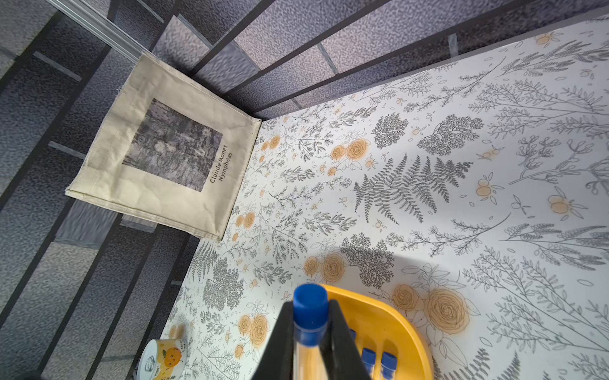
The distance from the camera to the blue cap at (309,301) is 84 millimeters.
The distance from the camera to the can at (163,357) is 430 millimeters.
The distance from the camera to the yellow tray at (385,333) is 245 millimeters.
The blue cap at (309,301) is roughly 14 millimeters across.
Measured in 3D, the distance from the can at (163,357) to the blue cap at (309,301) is 527 millimeters.
